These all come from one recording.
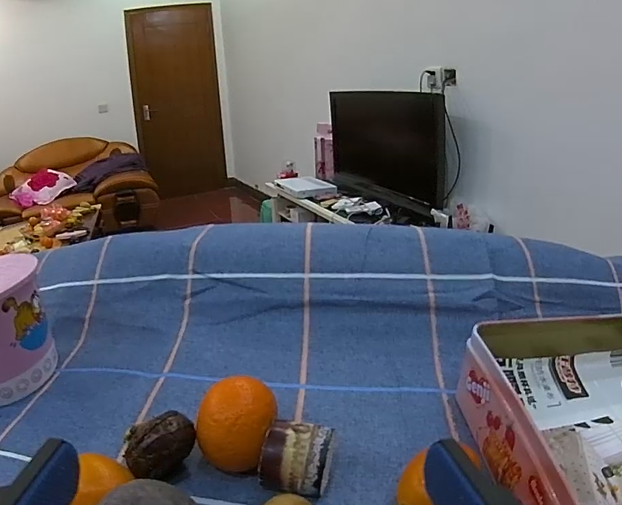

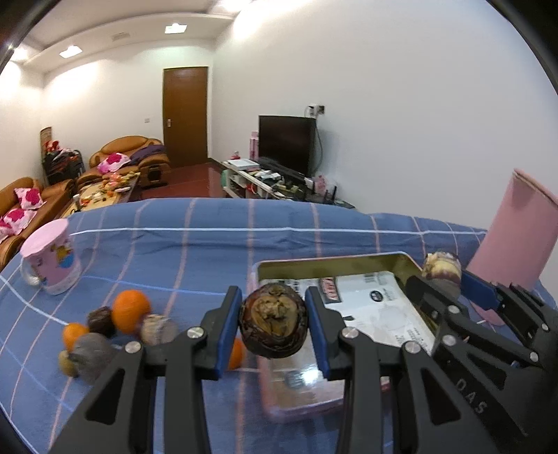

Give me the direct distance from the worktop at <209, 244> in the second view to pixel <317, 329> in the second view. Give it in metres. 0.22 m
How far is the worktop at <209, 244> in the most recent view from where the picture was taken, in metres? 0.28 m
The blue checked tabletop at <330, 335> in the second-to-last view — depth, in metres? 0.29 m
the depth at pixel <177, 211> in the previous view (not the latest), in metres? 3.70 m
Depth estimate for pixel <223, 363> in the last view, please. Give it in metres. 0.07 m
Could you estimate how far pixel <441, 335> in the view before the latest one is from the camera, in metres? 0.28 m
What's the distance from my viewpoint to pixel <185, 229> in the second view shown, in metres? 0.28 m
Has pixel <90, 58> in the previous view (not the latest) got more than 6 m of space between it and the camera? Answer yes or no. no
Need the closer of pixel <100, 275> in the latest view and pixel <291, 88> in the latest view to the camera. pixel <100, 275> in the latest view
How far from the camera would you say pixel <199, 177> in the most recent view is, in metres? 3.31 m
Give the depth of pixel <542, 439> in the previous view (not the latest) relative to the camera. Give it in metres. 0.14 m
